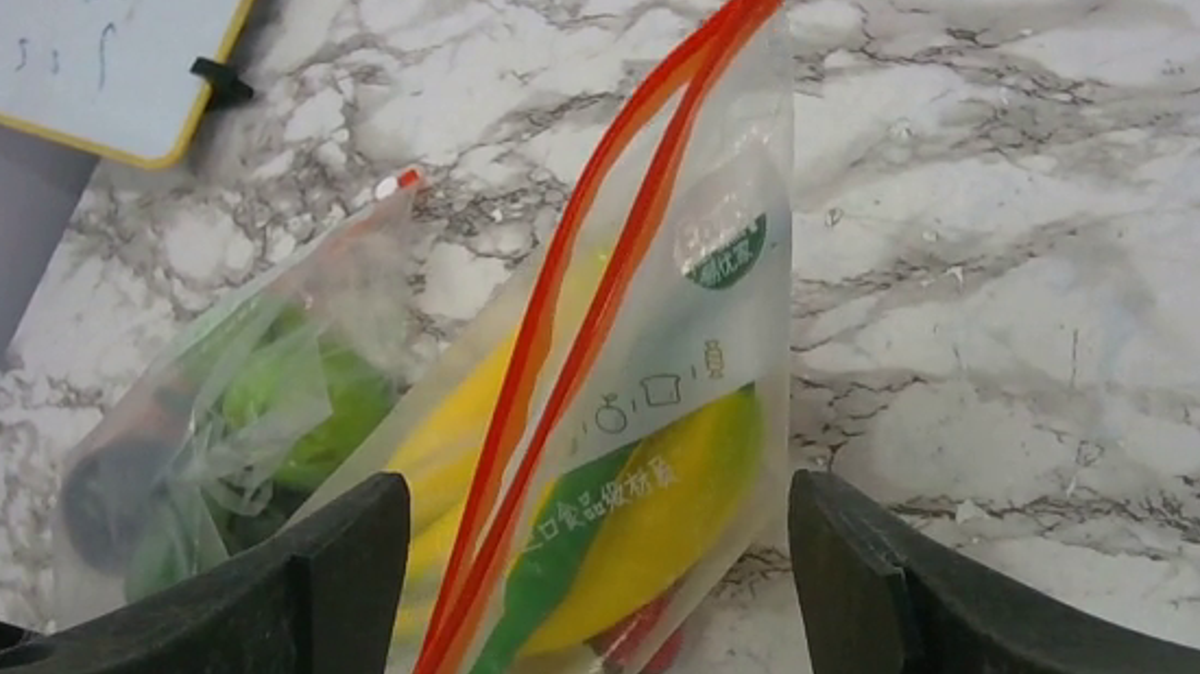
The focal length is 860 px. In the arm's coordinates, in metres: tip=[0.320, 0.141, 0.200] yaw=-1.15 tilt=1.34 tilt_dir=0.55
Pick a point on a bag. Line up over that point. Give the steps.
Bag: at (271, 389)
Spot straight below the gripper: (868, 623)
Gap right in the image ~ -0.216 m
Gap up in the image ~ 0.102 m
Image right, in the arm's axes = (cos(yaw), sin(yaw)) = (cos(-1.15), sin(-1.15)) = (0.408, -0.913)
Image up, in the arm's axes = (-sin(yaw), cos(yaw)) = (0.913, 0.408)
Move = gap right * image right + gap up * image up = -0.216 * (0.408, -0.913) + 0.102 * (0.913, 0.408) = (0.005, 0.239) m
Goal = tip + move = (0.320, 0.141) + (0.005, 0.239) = (0.325, 0.380) m
Length of the move = sqrt(0.005**2 + 0.239**2) = 0.239 m
Lined up already (within 0.02 m)? 0.239 >= 0.02, so no
